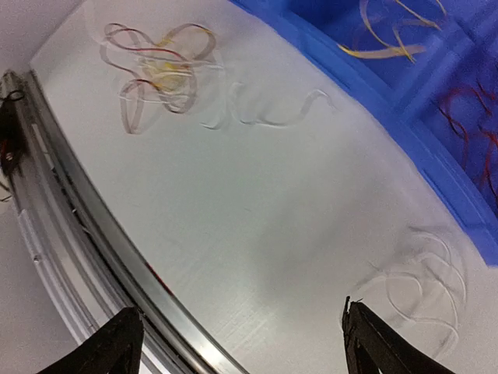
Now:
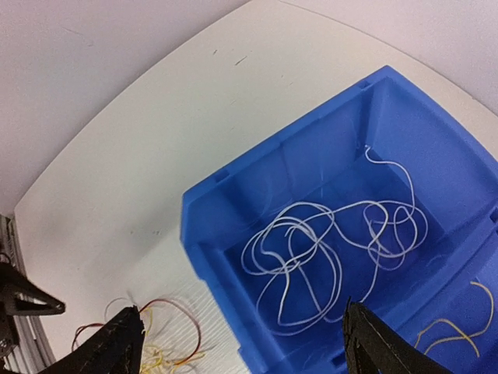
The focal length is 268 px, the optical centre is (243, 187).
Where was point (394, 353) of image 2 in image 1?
on the gripper
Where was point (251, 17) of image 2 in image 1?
out of view
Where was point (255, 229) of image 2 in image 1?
out of view
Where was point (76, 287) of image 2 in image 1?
[97, 64]
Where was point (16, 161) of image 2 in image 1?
[39, 15]
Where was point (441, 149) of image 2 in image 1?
out of view
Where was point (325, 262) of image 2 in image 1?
out of view
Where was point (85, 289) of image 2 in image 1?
[106, 60]
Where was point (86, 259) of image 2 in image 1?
[109, 42]
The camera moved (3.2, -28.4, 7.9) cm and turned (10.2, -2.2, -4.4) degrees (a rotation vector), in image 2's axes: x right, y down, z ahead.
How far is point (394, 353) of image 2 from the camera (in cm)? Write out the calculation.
In image 1: it moves with the camera, so can't triangulate
Estimated depth ≈ 5.6 cm
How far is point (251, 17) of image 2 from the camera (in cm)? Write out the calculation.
In image 1: out of view, so can't triangulate
Estimated depth ≈ 45.4 cm
